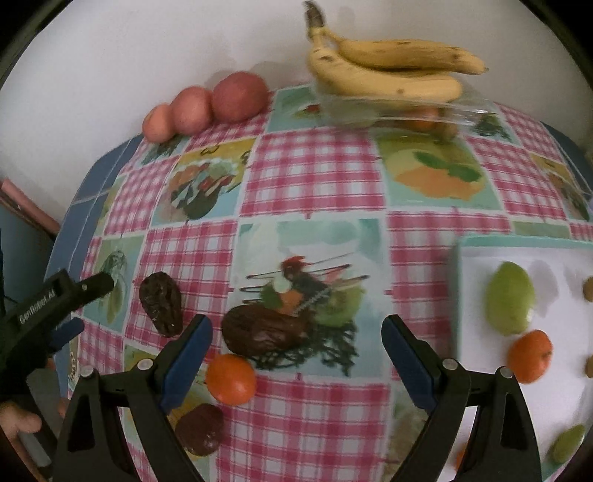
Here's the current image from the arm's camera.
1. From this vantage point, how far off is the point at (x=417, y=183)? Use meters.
~0.166 m
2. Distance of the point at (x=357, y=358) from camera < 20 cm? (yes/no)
yes
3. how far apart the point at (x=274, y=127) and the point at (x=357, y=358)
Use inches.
~10.1 in
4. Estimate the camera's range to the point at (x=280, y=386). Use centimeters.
~13.5 cm
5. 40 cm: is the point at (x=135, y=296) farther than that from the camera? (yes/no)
no
